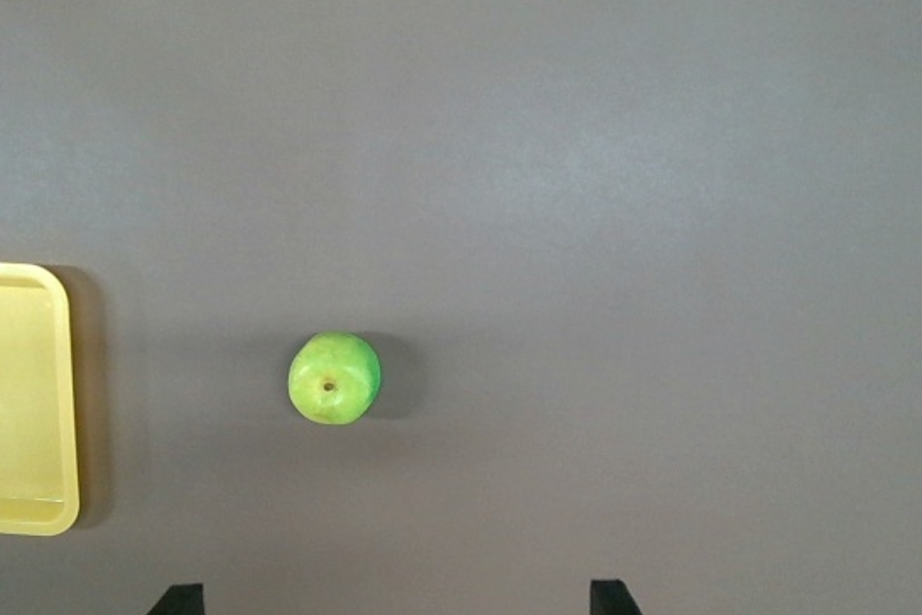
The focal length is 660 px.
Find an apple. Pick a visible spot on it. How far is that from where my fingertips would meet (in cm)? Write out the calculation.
Where the fingertips would meet: pixel (398, 593), depth ≈ 16.4 cm
Apple: pixel (336, 377), depth ≈ 54.7 cm
Ahead = object depth - fingertip depth = 54.7 - 16.4 = 38.3 cm
Right of the fingertips ≈ -7.6 cm
Down from the fingertips ≈ -4.2 cm
Straight-line distance = √(ahead² + right² + down²) = √(38.3² + (-7.6)² + (-4.2)²) = 39.3 cm
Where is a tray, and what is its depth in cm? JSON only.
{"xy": [63, 404], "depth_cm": 60.6}
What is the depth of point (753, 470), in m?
0.610
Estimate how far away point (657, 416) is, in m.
0.607
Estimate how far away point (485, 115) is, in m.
0.571
